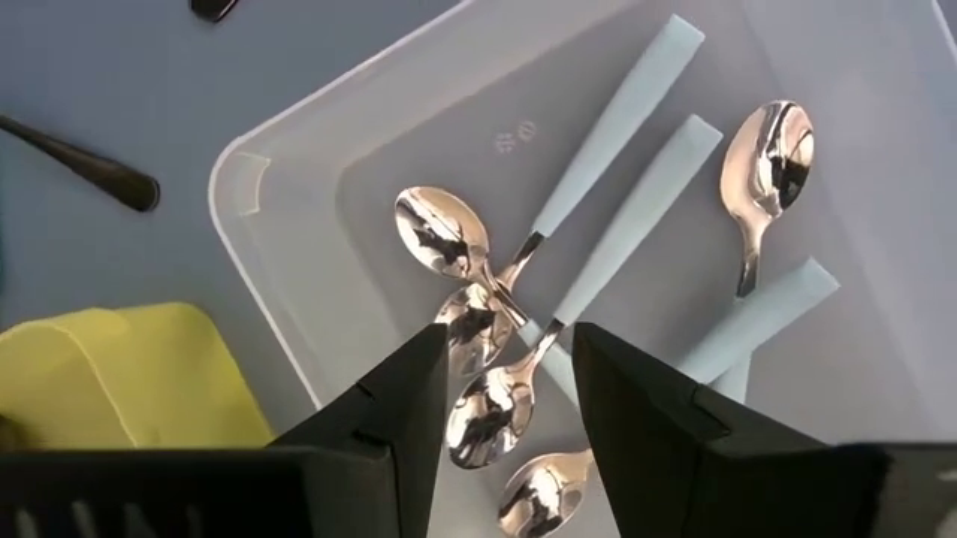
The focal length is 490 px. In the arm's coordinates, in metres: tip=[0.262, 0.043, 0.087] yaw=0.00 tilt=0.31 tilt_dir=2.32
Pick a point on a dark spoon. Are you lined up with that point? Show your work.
Dark spoon: pixel (124, 184)
Where the gripper would land: (550, 289)
Gap right in the image ~ -0.185 m
Gap up in the image ~ 0.042 m
Image right, in the arm's axes = (cos(yaw), sin(yaw)) = (cos(0.00), sin(0.00)) = (1.000, 0.000)
Image up, in the arm's axes = (-sin(yaw), cos(yaw)) = (0.000, 1.000)
Move = gap right * image right + gap up * image up = -0.185 * (1.000, 0.000) + 0.042 * (0.000, 1.000) = (-0.185, 0.042) m
Goal = tip + move = (0.262, 0.043) + (-0.185, 0.042) = (0.077, 0.085) m
Distance to move = sqrt((-0.185)**2 + 0.042**2) = 0.190 m
Lined up (within 0.02 m)? 0.190 >= 0.02, so no
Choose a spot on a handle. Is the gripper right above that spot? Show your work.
Handle: pixel (669, 53)
Where the gripper would land: (550, 289)
Gap right in the image ~ 0.040 m
Gap up in the image ~ 0.085 m
Image right, in the arm's axes = (cos(yaw), sin(yaw)) = (cos(0.00), sin(0.00)) = (1.000, 0.000)
Image up, in the arm's axes = (-sin(yaw), cos(yaw)) = (0.000, 1.000)
Move = gap right * image right + gap up * image up = 0.040 * (1.000, 0.000) + 0.085 * (0.000, 1.000) = (0.040, 0.085) m
Goal = tip + move = (0.262, 0.043) + (0.040, 0.085) = (0.302, 0.128) m
Distance to move = sqrt(0.040**2 + 0.085**2) = 0.094 m
Lined up (within 0.02 m)? 0.094 >= 0.02, so no
